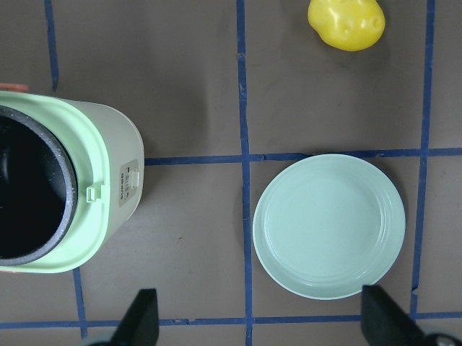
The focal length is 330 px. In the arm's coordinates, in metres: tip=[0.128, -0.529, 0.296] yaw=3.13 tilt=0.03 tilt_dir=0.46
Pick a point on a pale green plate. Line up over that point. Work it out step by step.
Pale green plate: at (328, 225)
Going straight down, the gripper lands at: (247, 192)
Offset right in the picture ≈ 0.110 m
Offset up in the picture ≈ -0.049 m
Picture right, in the arm's axes = (cos(yaw), sin(yaw)) = (cos(3.13), sin(3.13)) = (-1.000, 0.012)
Picture up, in the arm's axes = (-sin(yaw), cos(yaw)) = (-0.012, -1.000)
Move = offset right × picture right + offset up × picture up = 0.110 × (-1.000, 0.012) + (-0.049) × (-0.012, -1.000) = (-0.109, 0.050) m
Target = tip + move = (0.128, -0.529) + (-0.109, 0.050) = (0.019, -0.479) m
Length of the move = √((-0.109)² + 0.050²) = 0.120 m
Already lined up (within 0.02 m)? 0.120 ≥ 0.02, so no
